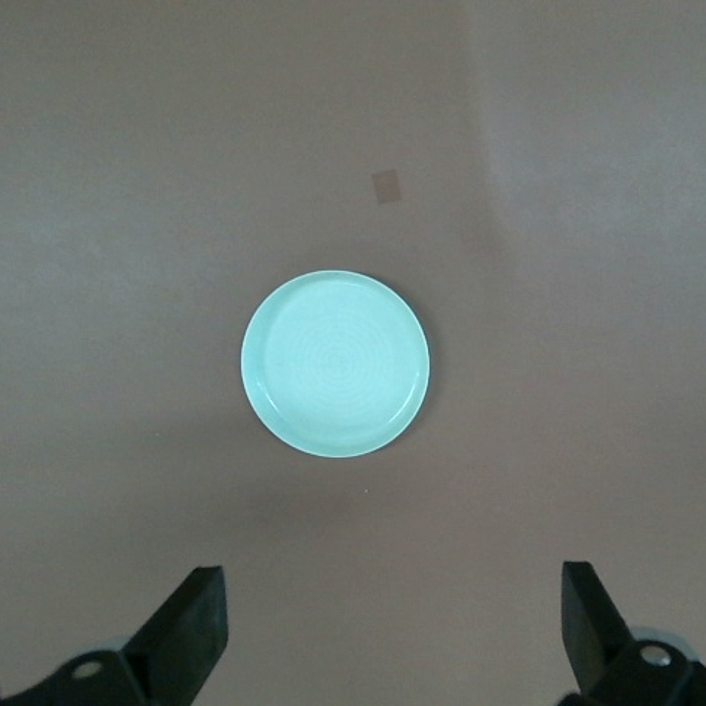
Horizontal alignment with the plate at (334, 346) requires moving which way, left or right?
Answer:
Should be left.
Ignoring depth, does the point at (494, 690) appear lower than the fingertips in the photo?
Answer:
Yes.
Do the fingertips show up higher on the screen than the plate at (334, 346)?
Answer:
No.
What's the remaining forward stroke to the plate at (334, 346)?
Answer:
Roughly 40.9 cm ahead of the tips.
